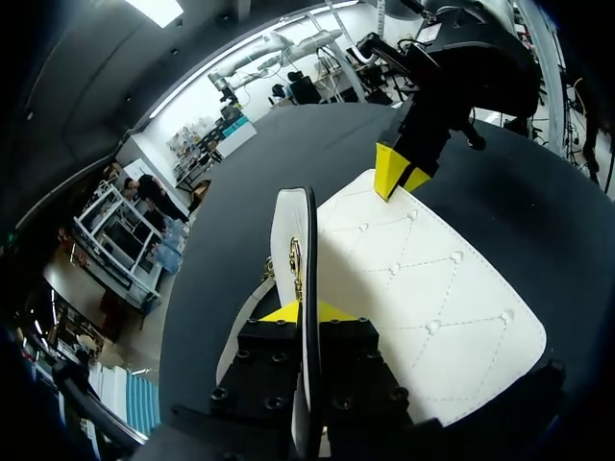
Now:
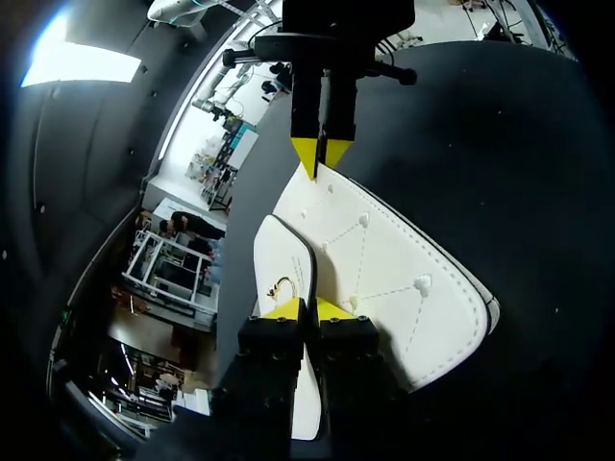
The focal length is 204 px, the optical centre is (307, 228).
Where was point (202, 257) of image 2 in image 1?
[153, 232]
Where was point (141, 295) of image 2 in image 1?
[85, 247]
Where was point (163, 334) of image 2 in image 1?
[94, 295]
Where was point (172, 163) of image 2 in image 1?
[160, 127]
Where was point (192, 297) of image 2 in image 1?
[133, 268]
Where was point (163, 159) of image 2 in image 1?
[153, 119]
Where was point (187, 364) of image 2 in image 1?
[109, 333]
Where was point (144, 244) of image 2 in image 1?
[104, 196]
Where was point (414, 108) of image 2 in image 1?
[462, 169]
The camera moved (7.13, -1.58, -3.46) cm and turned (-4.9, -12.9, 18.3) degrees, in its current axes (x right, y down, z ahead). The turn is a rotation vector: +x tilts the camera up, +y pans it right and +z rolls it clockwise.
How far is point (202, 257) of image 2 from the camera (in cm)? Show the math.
In image 1: (153, 232)
Lens distortion: too large to triangulate
Estimated depth ≈ 372.4 cm
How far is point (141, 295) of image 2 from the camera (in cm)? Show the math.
In image 1: (85, 247)
Lens distortion: too large to triangulate
Estimated depth ≈ 216.7 cm
